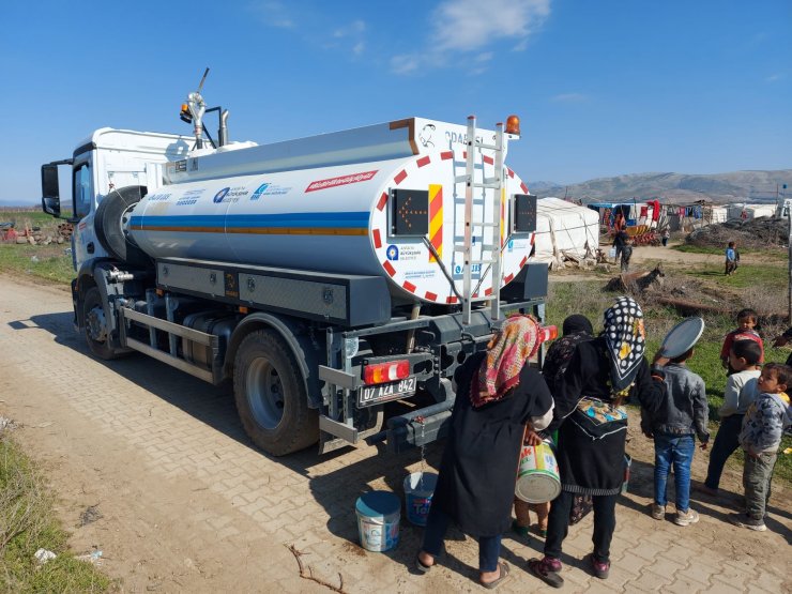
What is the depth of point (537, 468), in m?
3.416
